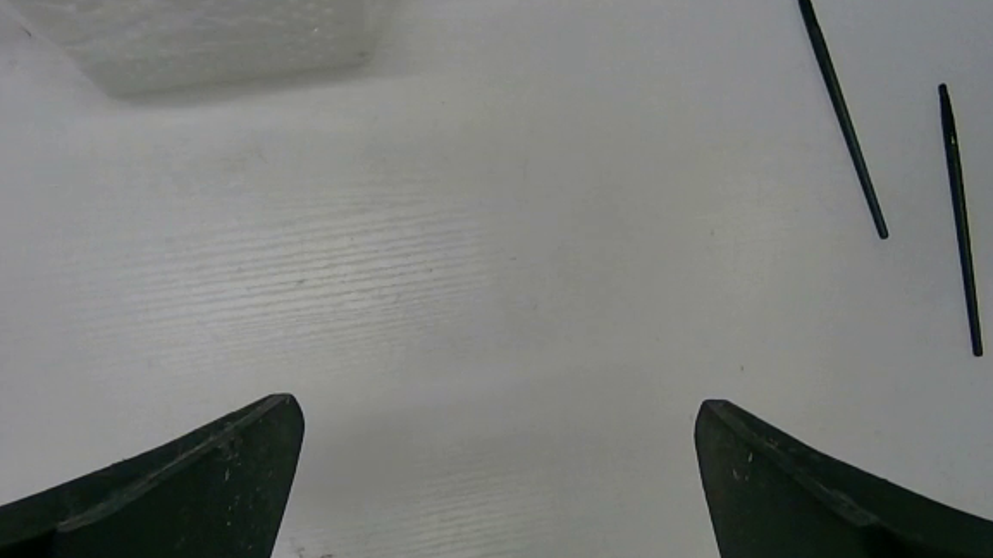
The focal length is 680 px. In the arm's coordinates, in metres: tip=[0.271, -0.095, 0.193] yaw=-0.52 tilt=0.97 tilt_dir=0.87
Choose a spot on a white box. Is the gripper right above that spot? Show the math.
White box: at (203, 12)
Going straight down, the gripper lands at: (421, 390)
Offset right in the picture ≈ -0.089 m
Offset up in the picture ≈ 0.140 m
Picture right, in the arm's axes = (cos(yaw), sin(yaw)) = (cos(-0.52), sin(-0.52)) = (0.868, -0.497)
Picture up, in the arm's axes = (-sin(yaw), cos(yaw)) = (0.497, 0.868)
Move = offset right × picture right + offset up × picture up = -0.089 × (0.868, -0.497) + 0.140 × (0.497, 0.868) = (-0.008, 0.166) m
Target = tip + move = (0.271, -0.095) + (-0.008, 0.166) = (0.263, 0.071) m
Length of the move = √((-0.008)² + 0.166²) = 0.166 m
Lined up (within 0.02 m)? 0.166 ≥ 0.02, so no
